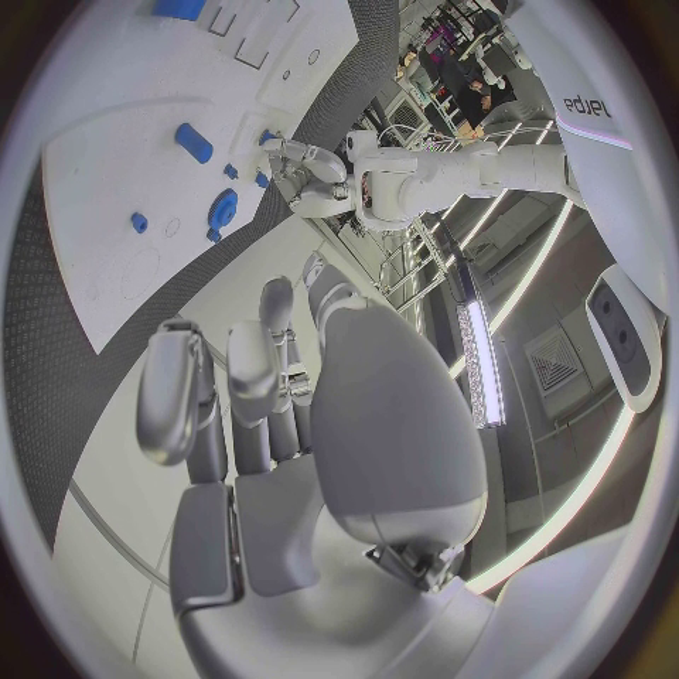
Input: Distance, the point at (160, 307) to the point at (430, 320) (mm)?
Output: 3081 mm.
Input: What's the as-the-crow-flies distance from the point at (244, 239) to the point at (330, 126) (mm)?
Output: 342 mm.
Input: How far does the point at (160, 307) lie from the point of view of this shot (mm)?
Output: 259 mm.
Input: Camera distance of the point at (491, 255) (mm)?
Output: 2406 mm.
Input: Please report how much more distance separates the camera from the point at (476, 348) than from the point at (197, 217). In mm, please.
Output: 315 mm.
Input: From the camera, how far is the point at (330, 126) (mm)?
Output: 387 mm.
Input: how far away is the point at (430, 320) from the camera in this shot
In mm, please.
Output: 2731 mm.
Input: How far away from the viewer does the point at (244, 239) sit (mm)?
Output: 467 mm.
